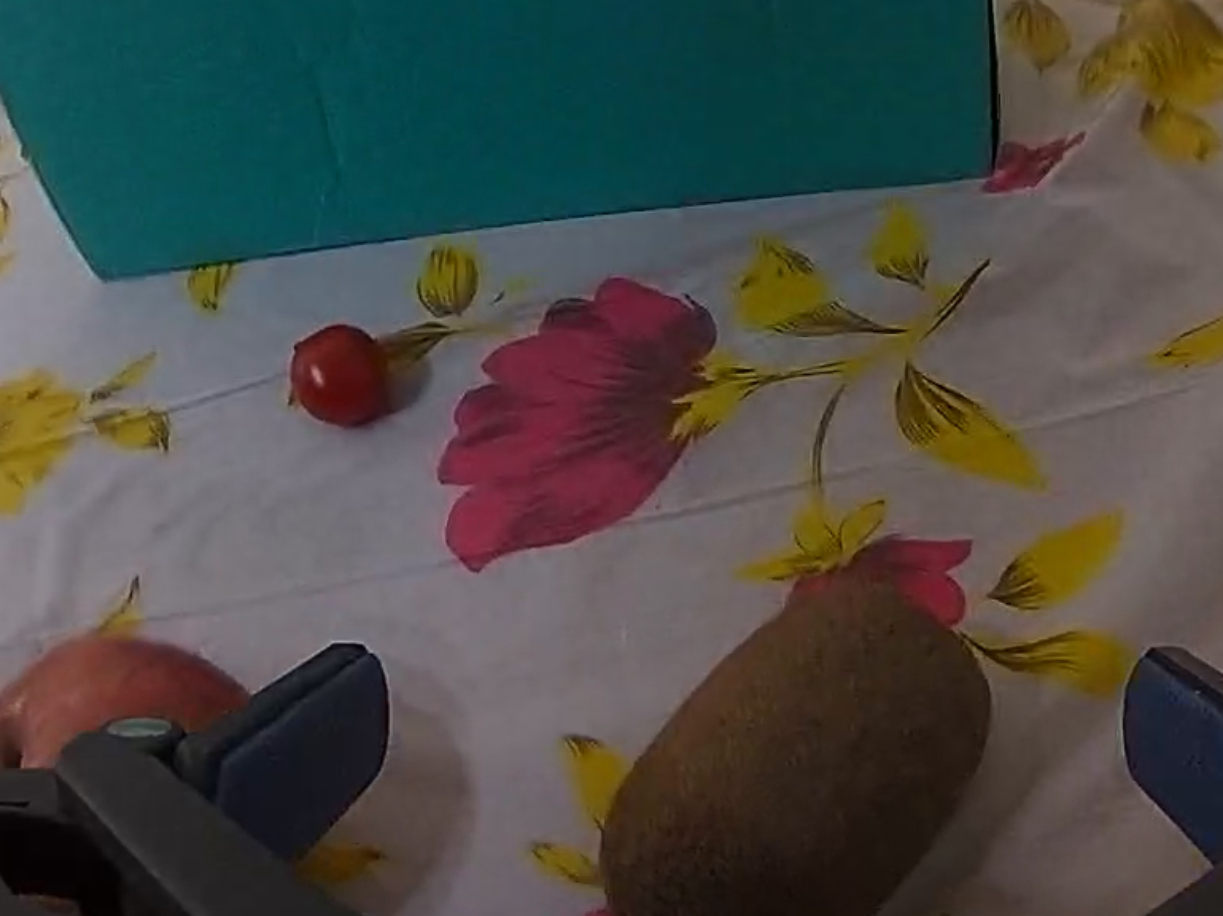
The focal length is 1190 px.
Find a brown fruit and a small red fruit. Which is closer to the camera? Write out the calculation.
Brown fruit: pixel (815, 765), depth ≈ 16.6 cm
Small red fruit: pixel (337, 371), depth ≈ 27.0 cm
Depths: 16.6 < 27.0
Answer: brown fruit
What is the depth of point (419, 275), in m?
0.318
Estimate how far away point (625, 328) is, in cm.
28.9
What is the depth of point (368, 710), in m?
0.121
